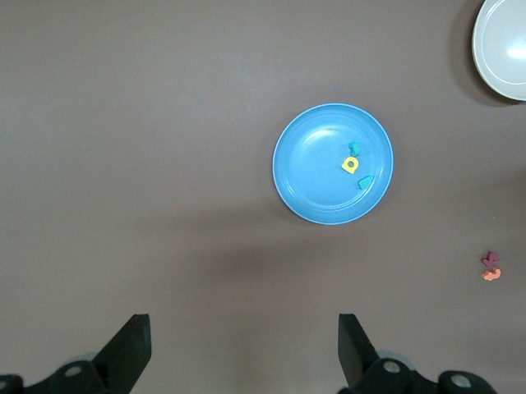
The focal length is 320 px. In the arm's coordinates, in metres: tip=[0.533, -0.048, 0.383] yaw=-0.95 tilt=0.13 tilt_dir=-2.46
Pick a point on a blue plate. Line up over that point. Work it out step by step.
Blue plate: at (320, 192)
Where the gripper would land: (257, 188)
Error right in the picture: about 0.108 m
Error up in the picture: about -0.009 m
Picture right, in the arm's axes = (cos(yaw), sin(yaw)) = (cos(-0.95), sin(-0.95)) = (0.582, -0.813)
Picture up, in the arm's axes = (-sin(yaw), cos(yaw)) = (0.813, 0.582)
Move = error right * picture right + error up * picture up = 0.108 * (0.582, -0.813) + (-0.009) * (0.813, 0.582) = (0.056, -0.093) m
New position = tip + move = (0.533, -0.048) + (0.056, -0.093) = (0.589, -0.141) m
Length of the move = sqrt(0.056^2 + (-0.093)^2) = 0.109 m
Already lined up (within 0.02 m)? 0.109 >= 0.02, so no
